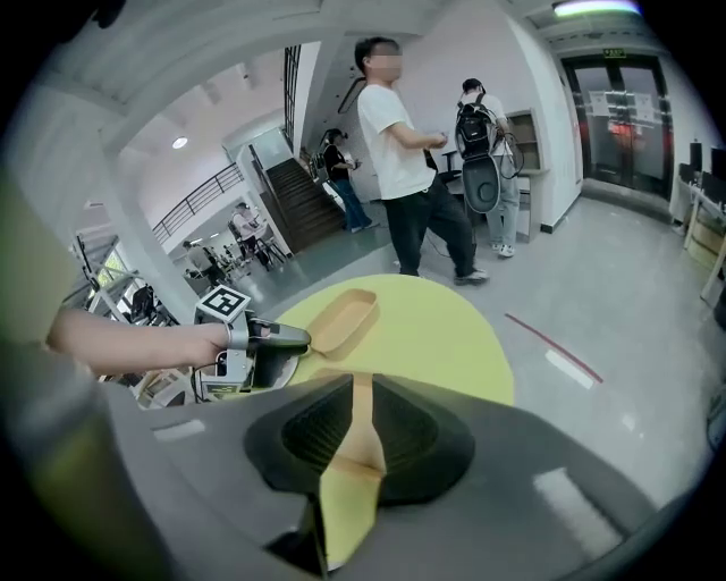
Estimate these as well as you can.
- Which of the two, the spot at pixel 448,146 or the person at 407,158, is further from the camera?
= spot at pixel 448,146
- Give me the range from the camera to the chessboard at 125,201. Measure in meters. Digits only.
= no chessboard visible
